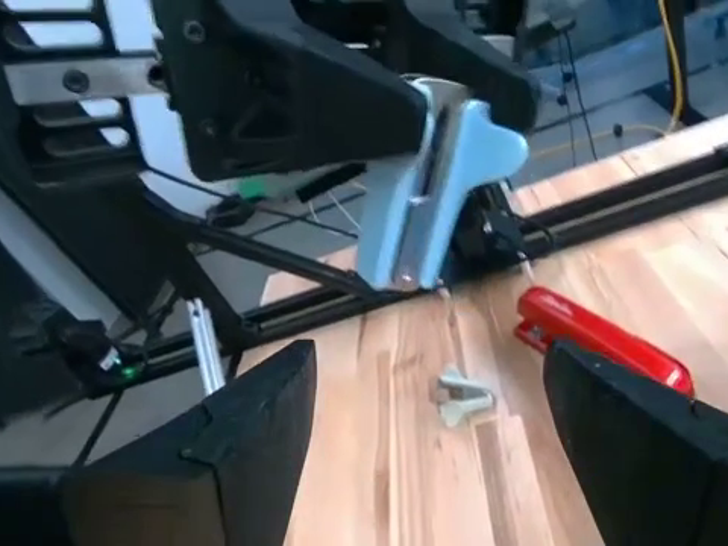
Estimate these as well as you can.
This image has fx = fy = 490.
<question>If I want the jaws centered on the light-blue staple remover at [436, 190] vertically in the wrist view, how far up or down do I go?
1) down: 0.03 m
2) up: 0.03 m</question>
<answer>2</answer>
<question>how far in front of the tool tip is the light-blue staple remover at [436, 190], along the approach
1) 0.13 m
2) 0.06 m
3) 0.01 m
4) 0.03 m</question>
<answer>4</answer>
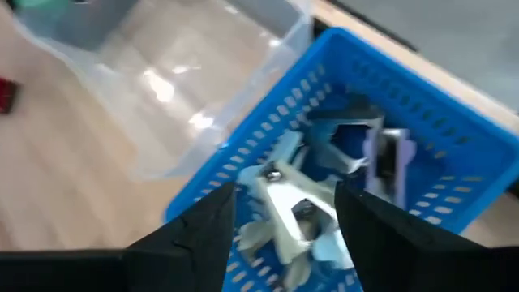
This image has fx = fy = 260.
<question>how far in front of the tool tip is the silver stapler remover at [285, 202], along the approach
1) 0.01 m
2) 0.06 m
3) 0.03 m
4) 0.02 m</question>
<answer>3</answer>
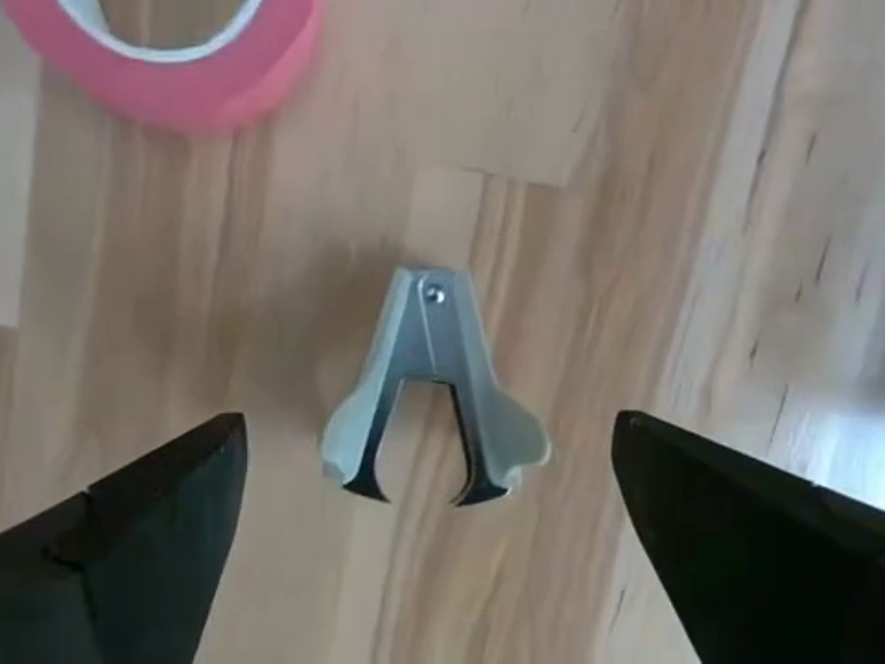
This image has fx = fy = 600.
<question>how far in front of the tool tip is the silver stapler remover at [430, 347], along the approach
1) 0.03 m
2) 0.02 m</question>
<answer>1</answer>
